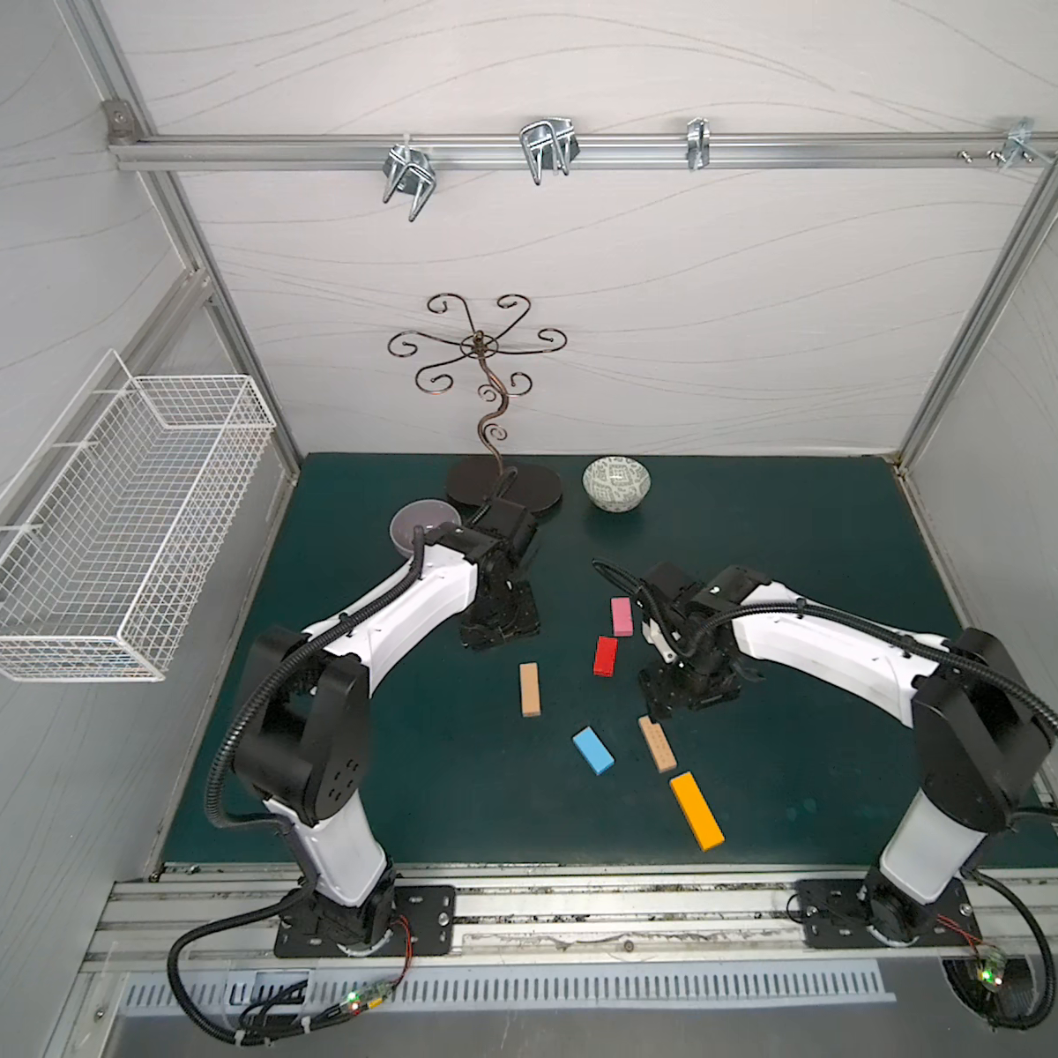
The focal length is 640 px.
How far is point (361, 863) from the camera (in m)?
0.616
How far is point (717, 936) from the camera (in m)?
0.743
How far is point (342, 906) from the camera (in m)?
0.628
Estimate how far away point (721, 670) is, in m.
0.736
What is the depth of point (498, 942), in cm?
73.8
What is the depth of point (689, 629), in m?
0.639
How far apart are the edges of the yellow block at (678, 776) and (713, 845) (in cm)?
9.0
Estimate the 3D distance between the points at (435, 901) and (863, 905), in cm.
50.0
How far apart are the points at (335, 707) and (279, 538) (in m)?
0.770
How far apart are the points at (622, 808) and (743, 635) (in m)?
0.365
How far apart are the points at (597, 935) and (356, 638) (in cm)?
49.4
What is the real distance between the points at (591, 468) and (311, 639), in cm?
72.4
